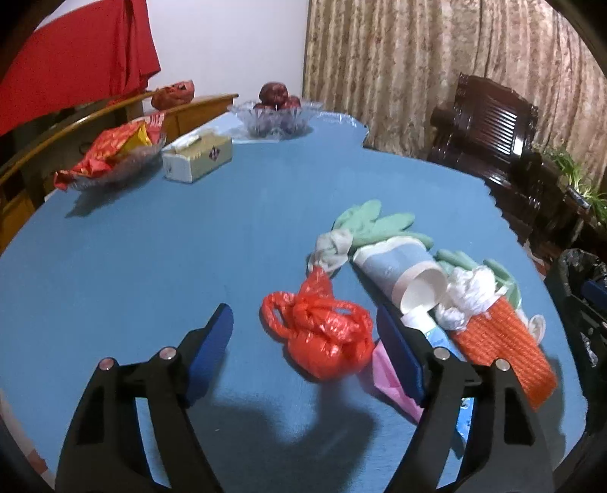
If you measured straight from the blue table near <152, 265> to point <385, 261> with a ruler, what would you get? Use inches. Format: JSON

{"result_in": 9.6}

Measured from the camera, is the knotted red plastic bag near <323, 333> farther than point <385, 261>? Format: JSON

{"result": false}

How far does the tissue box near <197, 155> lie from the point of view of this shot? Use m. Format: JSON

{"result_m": 0.343}

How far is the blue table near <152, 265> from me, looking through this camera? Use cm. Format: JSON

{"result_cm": 22.1}

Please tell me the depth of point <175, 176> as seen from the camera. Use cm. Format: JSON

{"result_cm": 36.6}

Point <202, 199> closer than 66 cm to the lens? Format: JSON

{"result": true}

